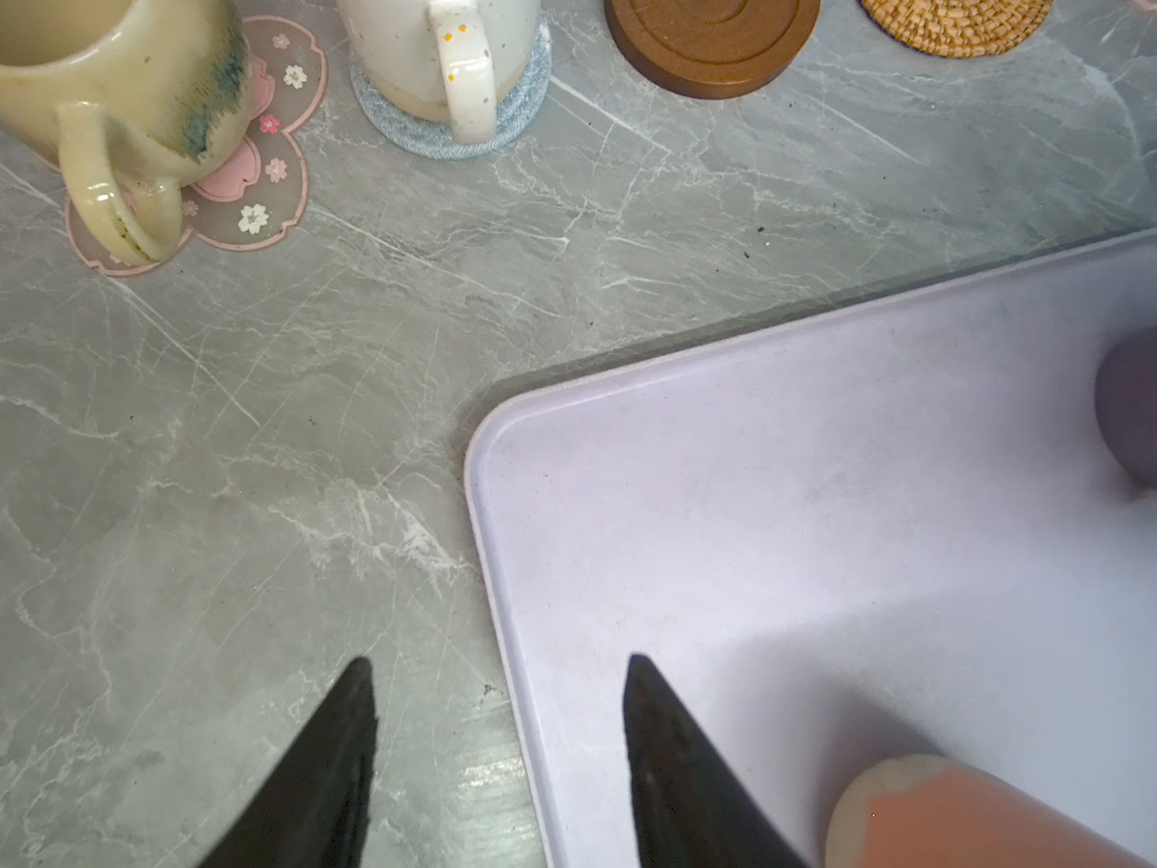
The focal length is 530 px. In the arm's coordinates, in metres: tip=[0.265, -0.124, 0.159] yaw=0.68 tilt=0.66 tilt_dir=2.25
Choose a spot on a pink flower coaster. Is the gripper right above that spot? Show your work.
Pink flower coaster: pixel (242, 207)
Spot straight below the gripper: (492, 578)
Offset right in the picture ≈ -0.124 m
Offset up in the picture ≈ 0.163 m
Picture right, in the arm's axes = (cos(yaw), sin(yaw)) = (cos(0.68), sin(0.68)) = (0.778, 0.629)
Picture up, in the arm's axes = (-sin(yaw), cos(yaw)) = (-0.629, 0.778)
Move = offset right · picture right + offset up · picture up = -0.124 · (0.778, 0.629) + 0.163 · (-0.629, 0.778) = (-0.199, 0.049) m
Goal = tip + move = (0.265, -0.124) + (-0.199, 0.049) = (0.066, -0.075) m
Length of the move = √((-0.199)² + 0.049²) = 0.205 m
Lined up (within 0.02 m)? 0.205 ≥ 0.02, so no
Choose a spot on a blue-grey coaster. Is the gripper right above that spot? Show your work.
Blue-grey coaster: pixel (426, 138)
Spot straight below the gripper: (492, 578)
Offset right in the picture ≈ -0.033 m
Offset up in the picture ≈ 0.195 m
Picture right, in the arm's axes = (cos(yaw), sin(yaw)) = (cos(0.68), sin(0.68)) = (0.778, 0.629)
Picture up, in the arm's axes = (-sin(yaw), cos(yaw)) = (-0.629, 0.778)
Move = offset right · picture right + offset up · picture up = -0.033 · (0.778, 0.629) + 0.195 · (-0.629, 0.778) = (-0.148, 0.131) m
Goal = tip + move = (0.265, -0.124) + (-0.148, 0.131) = (0.117, 0.007) m
Length of the move = √((-0.148)² + 0.131²) = 0.198 m
Lined up (within 0.02 m)? 0.198 ≥ 0.02, so no
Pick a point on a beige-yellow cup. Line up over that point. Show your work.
Beige-yellow cup: pixel (20, 13)
Spot straight below the gripper: (492, 578)
Offset right in the picture ≈ -0.189 m
Offset up in the picture ≈ 0.210 m
Picture right, in the arm's axes = (cos(yaw), sin(yaw)) = (cos(0.68), sin(0.68)) = (0.778, 0.629)
Picture up, in the arm's axes = (-sin(yaw), cos(yaw)) = (-0.629, 0.778)
Move = offset right · picture right + offset up · picture up = -0.189 · (0.778, 0.629) + 0.210 · (-0.629, 0.778) = (-0.279, 0.044) m
Goal = tip + move = (0.265, -0.124) + (-0.279, 0.044) = (-0.014, -0.080) m
Length of the move = √((-0.279)² + 0.044²) = 0.282 m
Lined up before the move (within 0.02 m)? 0.282 ≥ 0.02, so no
